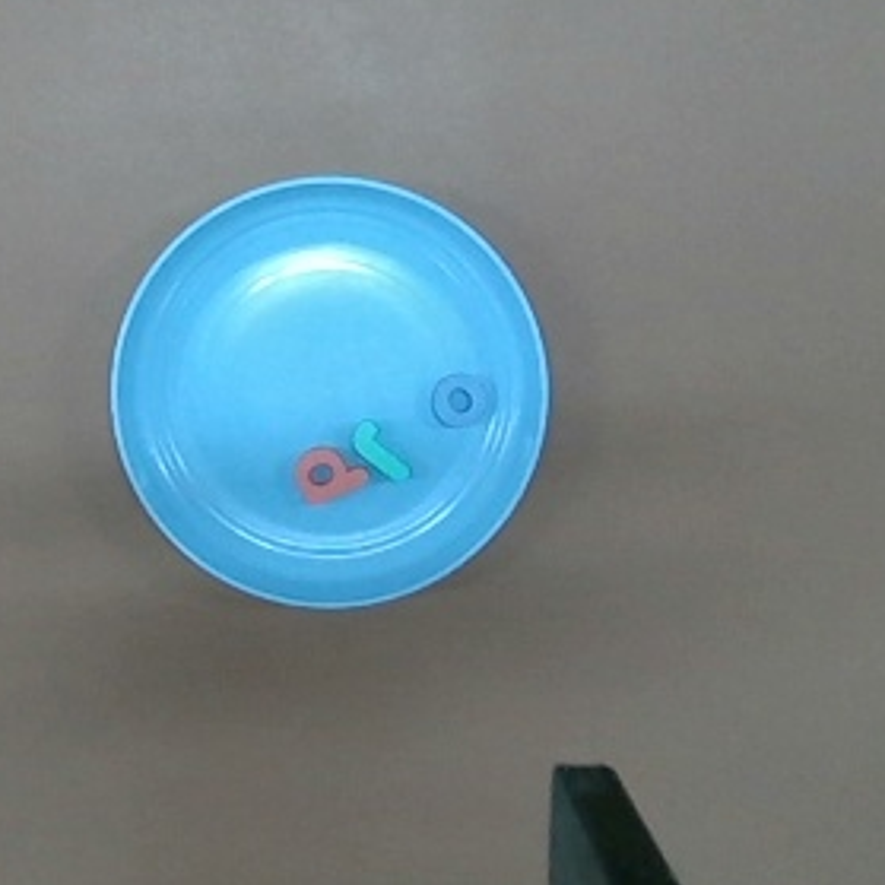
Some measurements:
The physical width of the blue plate comes out to 20 cm.
